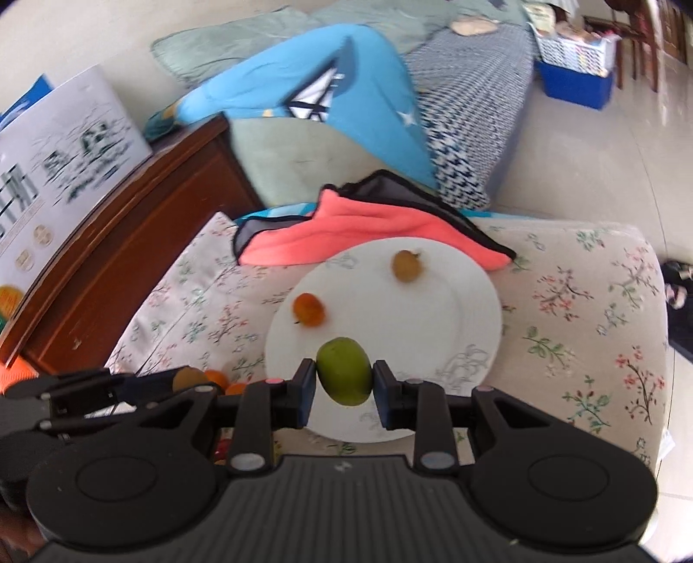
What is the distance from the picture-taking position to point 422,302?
275 millimetres

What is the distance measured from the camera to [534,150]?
3.055ft

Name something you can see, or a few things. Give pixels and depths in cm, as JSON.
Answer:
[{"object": "pink cloth", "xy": [347, 234], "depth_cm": 35.5}, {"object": "floral cover", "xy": [585, 303], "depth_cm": 21.5}, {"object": "orange fruit", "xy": [309, 309], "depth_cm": 28.5}, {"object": "brown fruit", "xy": [406, 265], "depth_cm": 28.4}, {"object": "dark wooden cabinet", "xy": [130, 243], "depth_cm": 37.6}]

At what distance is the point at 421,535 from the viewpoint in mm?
37

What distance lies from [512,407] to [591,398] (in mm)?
168

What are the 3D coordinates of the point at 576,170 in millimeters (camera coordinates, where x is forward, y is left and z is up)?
(791, -766, 395)

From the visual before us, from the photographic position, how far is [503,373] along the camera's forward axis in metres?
0.211

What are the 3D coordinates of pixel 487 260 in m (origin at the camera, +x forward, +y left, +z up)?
(0.266, -0.129, 0.027)

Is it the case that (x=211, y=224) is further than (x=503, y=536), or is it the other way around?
(x=211, y=224)

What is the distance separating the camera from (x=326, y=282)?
12.84 inches

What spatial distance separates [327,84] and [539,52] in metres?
1.530

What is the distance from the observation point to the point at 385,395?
10.2 centimetres

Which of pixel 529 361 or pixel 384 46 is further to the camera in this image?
pixel 384 46

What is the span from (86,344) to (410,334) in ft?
1.385

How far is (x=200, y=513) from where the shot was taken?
40mm

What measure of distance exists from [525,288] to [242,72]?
43.0 cm

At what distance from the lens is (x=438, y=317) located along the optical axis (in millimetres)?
258
